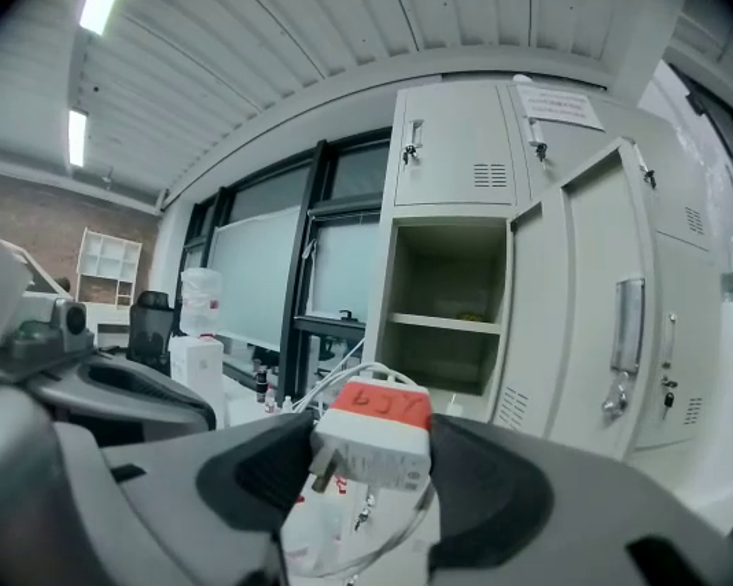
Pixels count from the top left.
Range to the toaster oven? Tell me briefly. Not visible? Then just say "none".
none
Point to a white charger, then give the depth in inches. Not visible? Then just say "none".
(371, 438), 2.9 in
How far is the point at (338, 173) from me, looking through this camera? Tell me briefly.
About 67.1 in.
